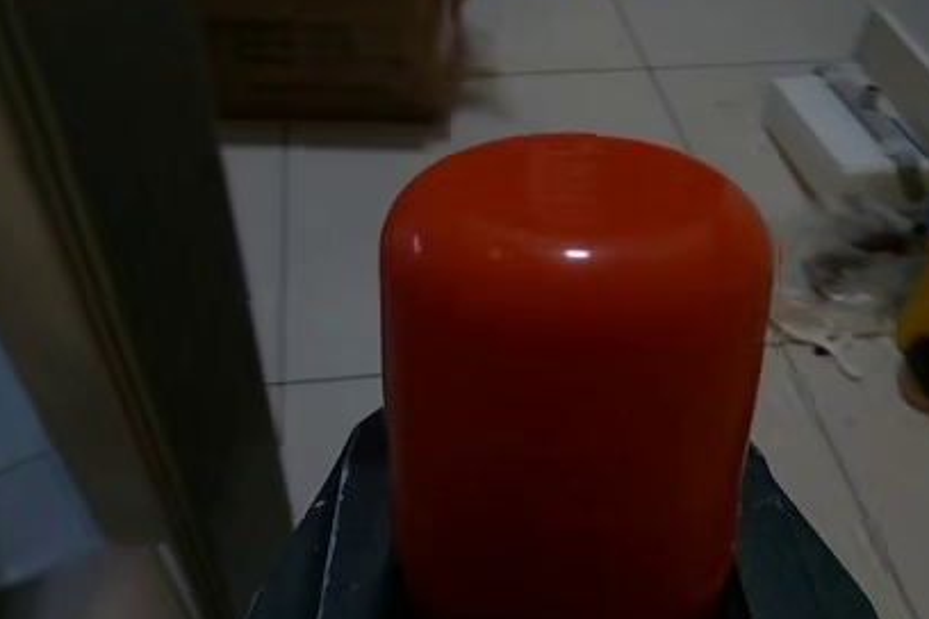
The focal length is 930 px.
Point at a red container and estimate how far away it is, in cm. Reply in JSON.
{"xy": [574, 281], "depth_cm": 5.9}
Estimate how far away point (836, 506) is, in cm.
88.6
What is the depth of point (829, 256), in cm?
109.8
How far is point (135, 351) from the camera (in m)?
0.343
